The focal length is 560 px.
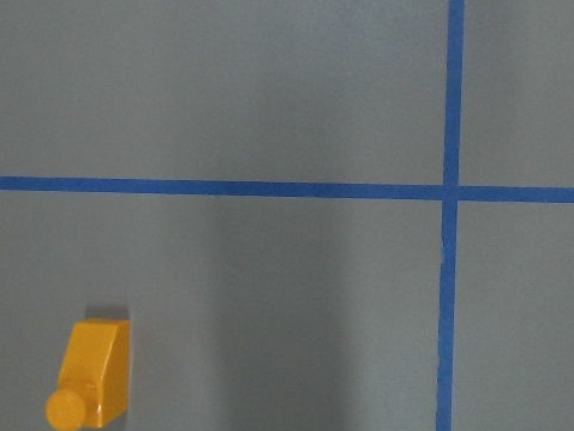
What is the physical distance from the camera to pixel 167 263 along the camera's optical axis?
391mm

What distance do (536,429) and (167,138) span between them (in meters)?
0.31

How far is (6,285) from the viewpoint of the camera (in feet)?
1.35

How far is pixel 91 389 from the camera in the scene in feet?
1.18

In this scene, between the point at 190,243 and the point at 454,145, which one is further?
the point at 190,243

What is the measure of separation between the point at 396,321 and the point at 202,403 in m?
0.15

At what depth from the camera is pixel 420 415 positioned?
1.187 feet

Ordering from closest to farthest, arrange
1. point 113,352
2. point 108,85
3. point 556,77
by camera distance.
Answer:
point 556,77, point 113,352, point 108,85

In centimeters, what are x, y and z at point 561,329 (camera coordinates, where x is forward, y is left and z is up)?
(34.7, -17.5, -7.3)

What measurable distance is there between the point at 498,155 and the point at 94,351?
293 millimetres

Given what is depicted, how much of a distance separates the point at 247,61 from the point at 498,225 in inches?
7.89

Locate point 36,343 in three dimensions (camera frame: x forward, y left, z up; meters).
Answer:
(0.408, 0.179, -0.092)

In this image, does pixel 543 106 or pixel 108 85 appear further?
pixel 108 85

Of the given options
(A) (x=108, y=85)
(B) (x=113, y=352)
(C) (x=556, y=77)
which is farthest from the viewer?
(A) (x=108, y=85)

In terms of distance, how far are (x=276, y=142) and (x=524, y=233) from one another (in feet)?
0.57

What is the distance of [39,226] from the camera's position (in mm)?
408

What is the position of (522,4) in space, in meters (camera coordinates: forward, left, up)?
(0.351, -0.153, 0.137)

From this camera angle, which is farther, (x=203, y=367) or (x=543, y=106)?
(x=203, y=367)

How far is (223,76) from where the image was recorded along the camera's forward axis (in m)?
0.39

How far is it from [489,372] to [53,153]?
33.6 centimetres

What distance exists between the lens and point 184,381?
38.9 cm

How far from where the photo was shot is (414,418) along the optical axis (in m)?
0.36

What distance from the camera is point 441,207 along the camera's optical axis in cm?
35.9
